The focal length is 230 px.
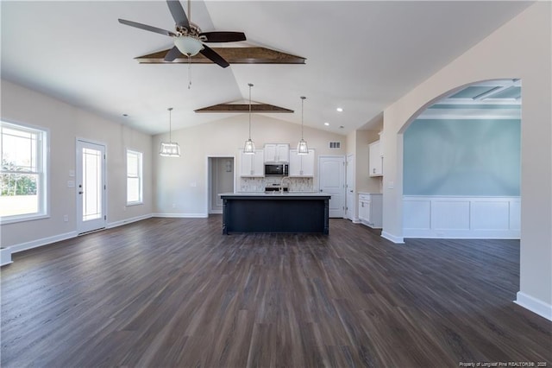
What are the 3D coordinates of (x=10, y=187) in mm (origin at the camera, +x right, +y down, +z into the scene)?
(-4422, 50, 3859)

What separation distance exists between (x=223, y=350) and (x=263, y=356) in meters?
0.28

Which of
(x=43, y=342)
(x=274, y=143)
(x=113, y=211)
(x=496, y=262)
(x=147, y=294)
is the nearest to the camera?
(x=43, y=342)

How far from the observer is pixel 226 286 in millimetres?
2609

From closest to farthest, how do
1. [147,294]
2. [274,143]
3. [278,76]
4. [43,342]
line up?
[43,342] < [147,294] < [278,76] < [274,143]

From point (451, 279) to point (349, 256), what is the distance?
131cm

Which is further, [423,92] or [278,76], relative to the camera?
[278,76]

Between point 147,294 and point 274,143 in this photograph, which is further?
point 274,143

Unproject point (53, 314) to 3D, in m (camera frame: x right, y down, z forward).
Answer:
(-1.95, 1.15, 2.04)

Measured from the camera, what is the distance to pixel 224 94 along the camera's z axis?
6.11 m

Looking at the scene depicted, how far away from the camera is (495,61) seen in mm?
2459

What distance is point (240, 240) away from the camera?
4715 mm

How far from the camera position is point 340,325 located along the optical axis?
190cm

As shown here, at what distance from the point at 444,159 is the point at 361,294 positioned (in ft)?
13.1

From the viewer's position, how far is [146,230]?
18.8 feet

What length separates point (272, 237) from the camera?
495 cm

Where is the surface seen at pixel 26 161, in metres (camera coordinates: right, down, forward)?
(-4.39, -0.40, 4.07)

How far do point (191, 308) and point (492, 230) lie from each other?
19.3 ft

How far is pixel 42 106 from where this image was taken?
425 cm

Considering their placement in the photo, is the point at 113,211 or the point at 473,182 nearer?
the point at 473,182

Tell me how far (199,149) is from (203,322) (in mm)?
6698

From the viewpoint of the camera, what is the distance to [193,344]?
1661 millimetres

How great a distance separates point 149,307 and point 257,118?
669 cm
